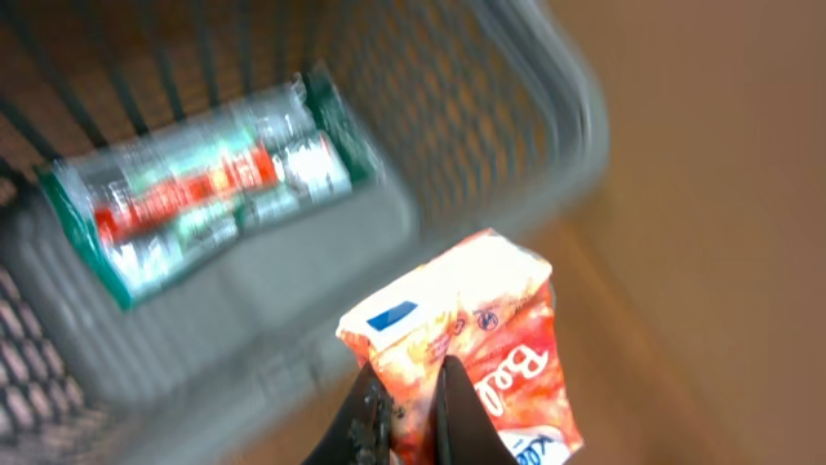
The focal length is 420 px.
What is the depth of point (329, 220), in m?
0.456
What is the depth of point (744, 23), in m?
0.354
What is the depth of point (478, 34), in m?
0.328
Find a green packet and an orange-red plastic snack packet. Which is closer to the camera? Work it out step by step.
Green packet: at (325, 163), depth ≈ 46.0 cm
Orange-red plastic snack packet: at (466, 309), depth ≈ 9.1 cm
Depths: 9.1 < 46.0
Answer: orange-red plastic snack packet
